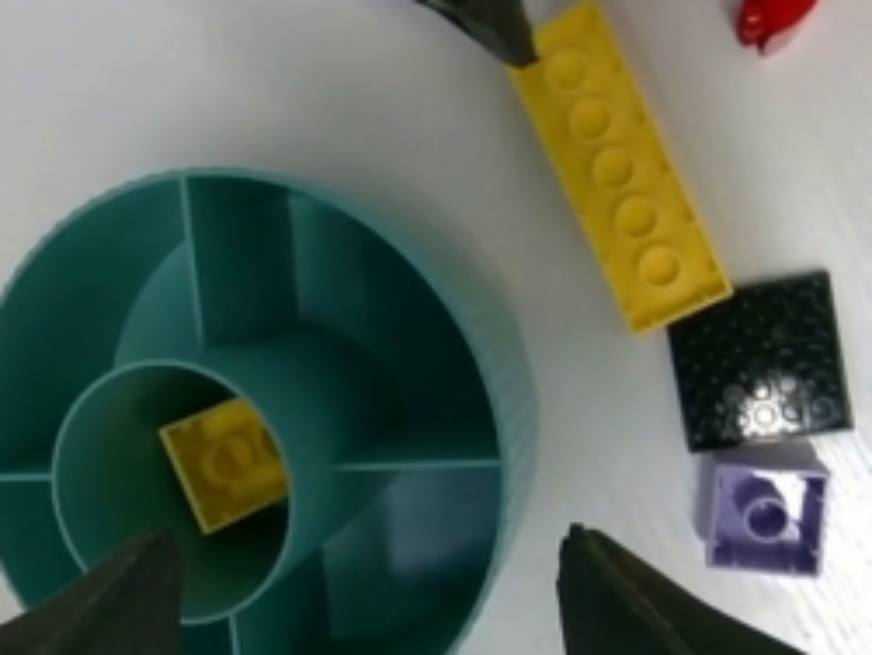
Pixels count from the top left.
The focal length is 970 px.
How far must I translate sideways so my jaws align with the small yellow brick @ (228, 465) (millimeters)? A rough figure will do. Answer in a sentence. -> It comes to 40 millimetres left.
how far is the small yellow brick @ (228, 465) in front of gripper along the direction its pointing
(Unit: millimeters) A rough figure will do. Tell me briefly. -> Around 84 millimetres forward.
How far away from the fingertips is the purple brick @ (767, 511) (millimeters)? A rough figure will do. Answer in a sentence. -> The fingertips are 174 millimetres from the purple brick @ (767, 511).
